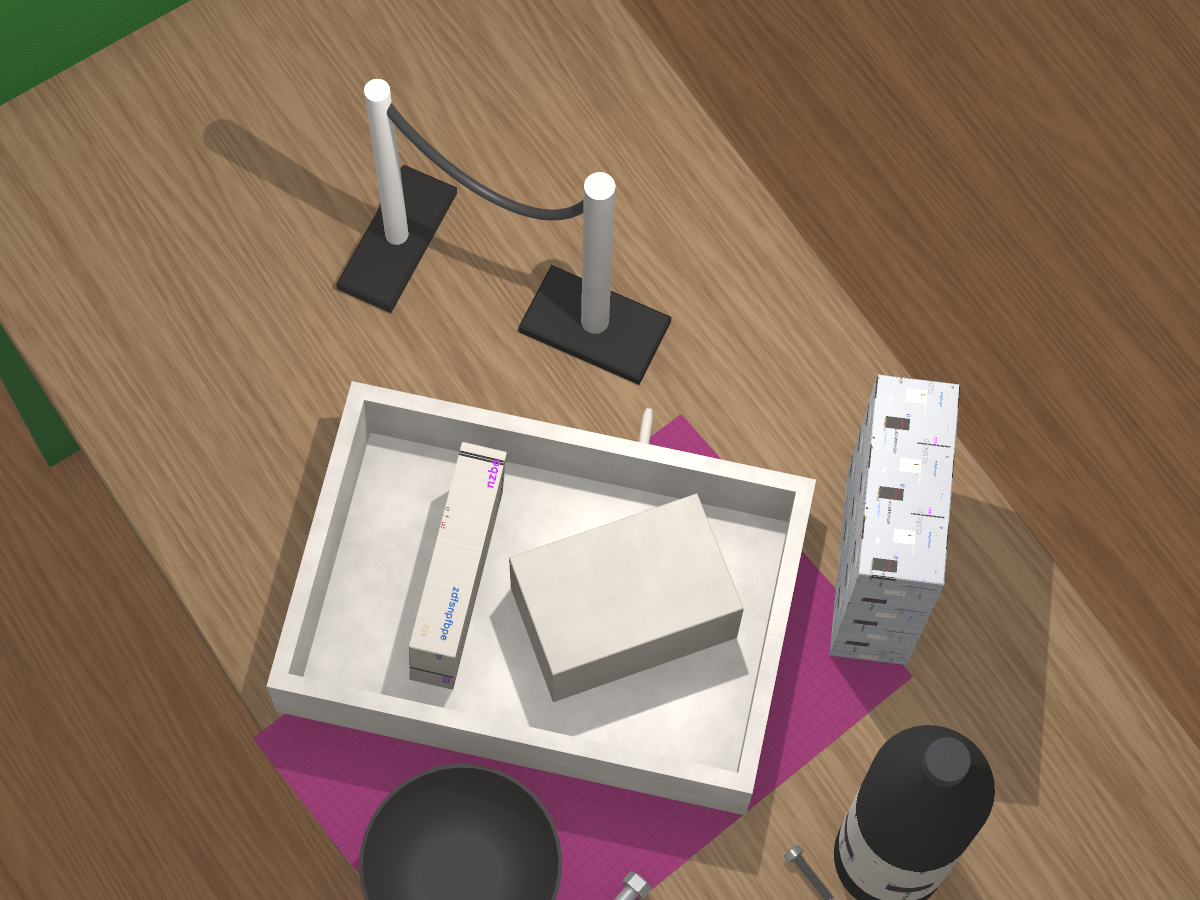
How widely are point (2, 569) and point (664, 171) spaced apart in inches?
40.58

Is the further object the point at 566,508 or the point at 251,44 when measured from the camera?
the point at 251,44

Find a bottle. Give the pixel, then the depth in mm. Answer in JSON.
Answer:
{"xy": [913, 815], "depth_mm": 1693}

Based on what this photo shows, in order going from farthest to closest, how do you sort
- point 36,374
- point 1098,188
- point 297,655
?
point 1098,188 > point 36,374 > point 297,655

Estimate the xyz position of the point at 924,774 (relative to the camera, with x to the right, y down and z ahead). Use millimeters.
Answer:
(217, 217, 1666)

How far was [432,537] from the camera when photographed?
202.8 centimetres

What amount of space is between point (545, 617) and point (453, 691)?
0.115 meters

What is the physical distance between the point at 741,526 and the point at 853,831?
1.030 feet

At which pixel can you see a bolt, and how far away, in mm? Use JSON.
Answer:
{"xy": [807, 871], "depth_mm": 1927}

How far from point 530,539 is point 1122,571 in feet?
3.317

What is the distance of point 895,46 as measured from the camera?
3.042m

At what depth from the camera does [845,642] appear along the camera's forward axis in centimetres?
196.1

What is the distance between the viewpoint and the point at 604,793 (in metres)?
1.956

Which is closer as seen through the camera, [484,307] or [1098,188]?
[484,307]

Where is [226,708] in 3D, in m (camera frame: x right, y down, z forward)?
(-0.410, 0.284, 2.731)

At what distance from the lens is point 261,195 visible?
7.020 ft

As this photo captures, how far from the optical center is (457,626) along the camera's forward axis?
190.1 centimetres

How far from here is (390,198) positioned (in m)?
2.028

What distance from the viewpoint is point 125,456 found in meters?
2.052
